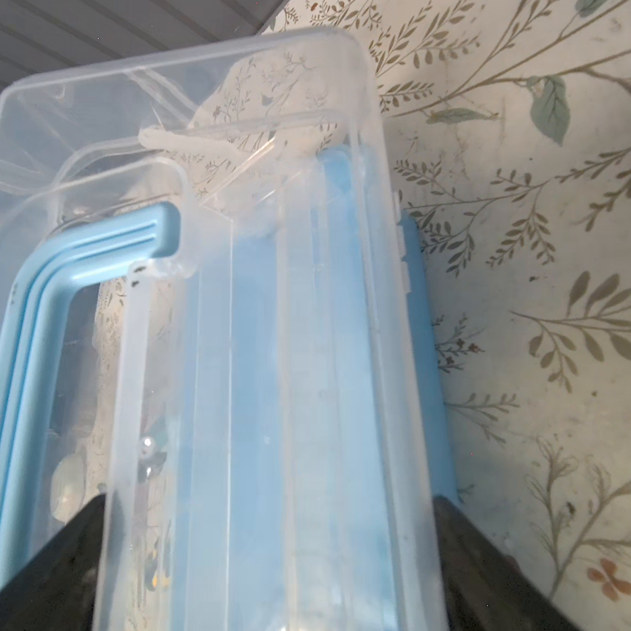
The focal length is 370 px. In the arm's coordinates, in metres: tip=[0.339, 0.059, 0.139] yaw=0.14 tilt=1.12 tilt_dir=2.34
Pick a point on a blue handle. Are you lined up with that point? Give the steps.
Blue handle: at (86, 255)
Spot straight below the gripper: (485, 486)
Error right in the image ≈ -0.041 m
Error up in the image ≈ 0.072 m
Image right, in the arm's axes = (cos(yaw), sin(yaw)) = (cos(0.14), sin(0.14)) = (0.990, 0.140)
Image up, in the arm's axes = (-sin(yaw), cos(yaw)) = (-0.140, 0.990)
Move = error right · image right + error up · image up = -0.041 · (0.990, 0.140) + 0.072 · (-0.140, 0.990) = (-0.051, 0.066) m
New position = tip + move = (0.339, 0.059) + (-0.051, 0.066) = (0.288, 0.125) m
Length of the move = √((-0.051)² + 0.066²) = 0.083 m
Lined up (within 0.02 m)? 0.083 ≥ 0.02, so no
